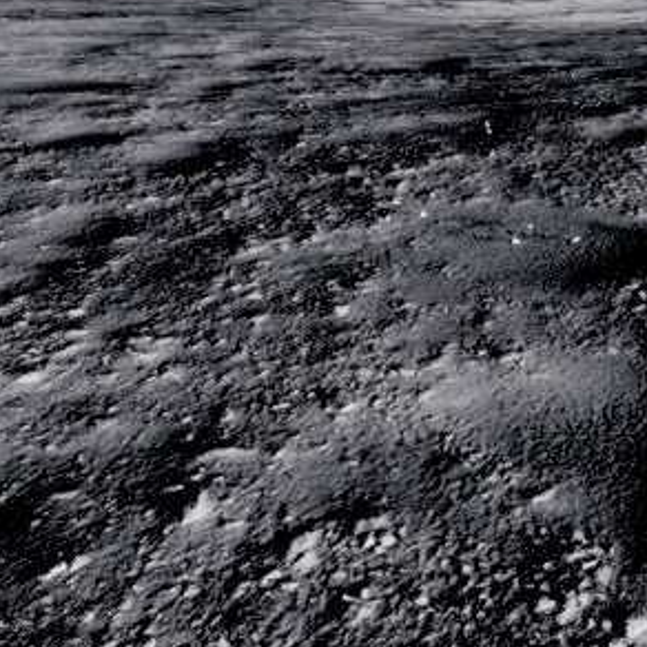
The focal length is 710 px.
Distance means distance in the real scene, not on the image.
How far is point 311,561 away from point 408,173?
3.51 m

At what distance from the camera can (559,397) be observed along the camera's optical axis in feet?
7.83

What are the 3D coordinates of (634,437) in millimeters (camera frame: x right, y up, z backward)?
(997, -365, -2160)

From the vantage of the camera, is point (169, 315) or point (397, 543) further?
point (169, 315)

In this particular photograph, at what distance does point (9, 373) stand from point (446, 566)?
1820 millimetres

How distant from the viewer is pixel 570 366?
257 cm

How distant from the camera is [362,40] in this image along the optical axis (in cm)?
1181

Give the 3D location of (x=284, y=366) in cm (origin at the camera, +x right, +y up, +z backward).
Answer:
(-14, -18, -268)

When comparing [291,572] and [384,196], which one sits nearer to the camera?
[291,572]

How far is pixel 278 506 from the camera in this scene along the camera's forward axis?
197 cm

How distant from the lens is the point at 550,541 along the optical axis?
1.77 m

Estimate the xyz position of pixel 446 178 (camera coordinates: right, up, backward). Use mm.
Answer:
(804, 882, -4728)

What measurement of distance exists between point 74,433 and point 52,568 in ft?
2.07

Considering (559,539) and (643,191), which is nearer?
(559,539)

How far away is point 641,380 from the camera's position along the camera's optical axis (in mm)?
2460

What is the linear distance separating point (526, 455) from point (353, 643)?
2.87ft

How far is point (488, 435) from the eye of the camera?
221cm

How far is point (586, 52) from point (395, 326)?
1017 cm

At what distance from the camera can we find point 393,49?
10867 mm

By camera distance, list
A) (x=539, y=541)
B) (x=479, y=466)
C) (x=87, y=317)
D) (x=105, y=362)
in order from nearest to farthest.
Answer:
(x=539, y=541), (x=479, y=466), (x=105, y=362), (x=87, y=317)

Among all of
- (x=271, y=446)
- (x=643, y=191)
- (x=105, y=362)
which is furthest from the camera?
(x=643, y=191)

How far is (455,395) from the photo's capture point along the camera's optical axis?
95.7 inches

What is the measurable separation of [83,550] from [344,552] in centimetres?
70
